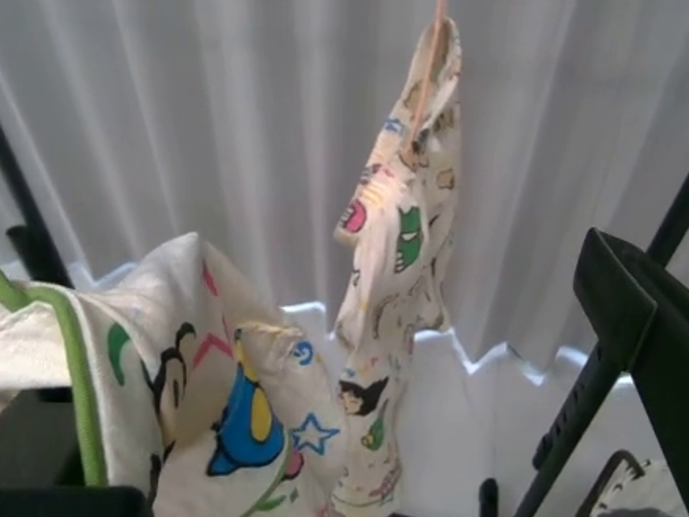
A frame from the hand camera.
Question: How much more distant from the viewpoint is the surface at (458, 436) than the surface at (633, 221) in m?
Answer: The front-to-back separation from the surface at (633, 221) back to the surface at (458, 436) is 0.21 m.

Question: Please report the distance between the lens and the surface at (307, 22). Give it in m.
Answer: The distance between the lens and the surface at (307, 22) is 1.00 m.

Question: What distance is the surface at (41, 149) from the camera at in m?
Answer: The surface at (41, 149) appears at a camera distance of 1.34 m.

Question: How far is the surface at (633, 221) away from the surface at (528, 138) in m?
Answer: The real-world distance between the surface at (633, 221) and the surface at (528, 138) is approximately 0.30 m.

Question: Does the gap between the lens and the surface at (254, 246) exceed 1 m? (yes/no)
Answer: yes

Question: what is distance of the surface at (528, 138) to the camera
Give it in m.
Answer: The distance from the camera to the surface at (528, 138) is 1.01 m.

Question: How far back from the lens is the surface at (500, 434) in m?
Answer: The surface at (500, 434) lies at roughly 1.27 m from the camera.

Question: Please compute the straight-line distance between the surface at (458, 436) and the surface at (254, 246). Give it in m.
Answer: The Euclidean distance from the surface at (458, 436) to the surface at (254, 246) measures 0.75 m.

